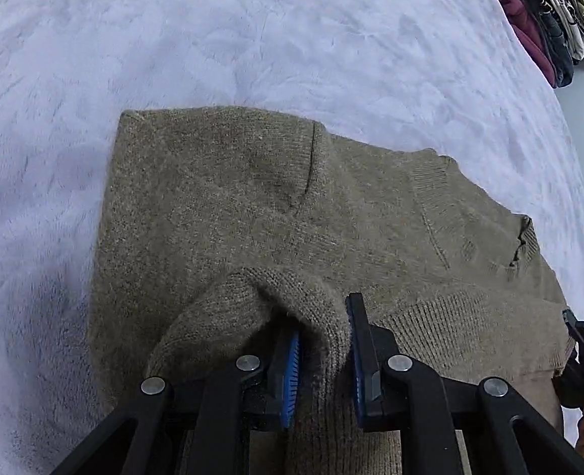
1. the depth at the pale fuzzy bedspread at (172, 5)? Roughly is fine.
12 cm
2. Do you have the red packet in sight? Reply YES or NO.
NO
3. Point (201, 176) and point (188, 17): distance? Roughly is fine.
9 cm
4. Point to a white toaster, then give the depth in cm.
I can't see the white toaster here.
